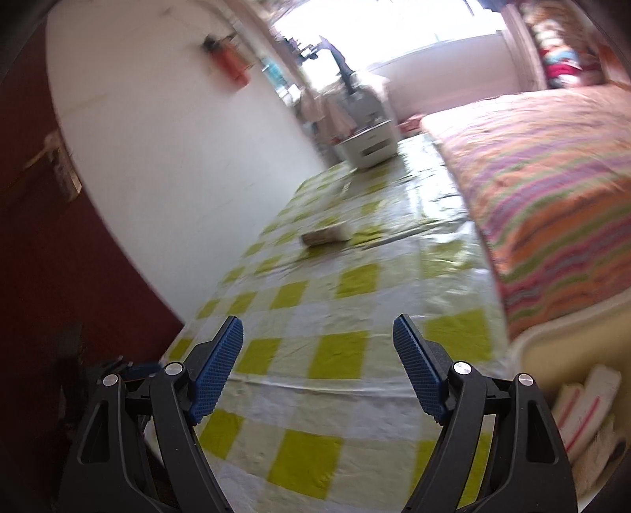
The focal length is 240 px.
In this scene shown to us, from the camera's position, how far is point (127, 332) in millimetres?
380

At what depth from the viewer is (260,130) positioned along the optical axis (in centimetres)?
115.9

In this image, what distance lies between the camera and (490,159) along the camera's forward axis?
0.361 meters

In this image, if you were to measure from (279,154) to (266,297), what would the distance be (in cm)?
109.8

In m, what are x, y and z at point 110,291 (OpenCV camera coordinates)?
(-0.433, 0.067, 0.366)

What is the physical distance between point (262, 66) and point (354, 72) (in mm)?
716

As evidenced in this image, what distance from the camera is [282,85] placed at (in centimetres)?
142.4

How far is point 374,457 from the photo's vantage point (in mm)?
120

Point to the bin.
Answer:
(572,343)

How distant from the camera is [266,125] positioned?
1220 mm

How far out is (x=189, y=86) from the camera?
0.772 metres

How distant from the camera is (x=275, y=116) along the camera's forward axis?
131.4cm

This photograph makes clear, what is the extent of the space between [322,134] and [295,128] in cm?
29.6

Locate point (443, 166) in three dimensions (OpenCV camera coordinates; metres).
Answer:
(0.277, -0.202, 0.454)

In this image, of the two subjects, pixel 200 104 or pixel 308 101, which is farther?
pixel 308 101

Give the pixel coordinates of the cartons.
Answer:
(588, 399)

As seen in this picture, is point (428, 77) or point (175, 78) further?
point (428, 77)

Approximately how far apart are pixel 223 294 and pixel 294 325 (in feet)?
0.860

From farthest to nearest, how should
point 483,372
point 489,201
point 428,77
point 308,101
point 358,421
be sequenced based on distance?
point 428,77
point 308,101
point 489,201
point 358,421
point 483,372
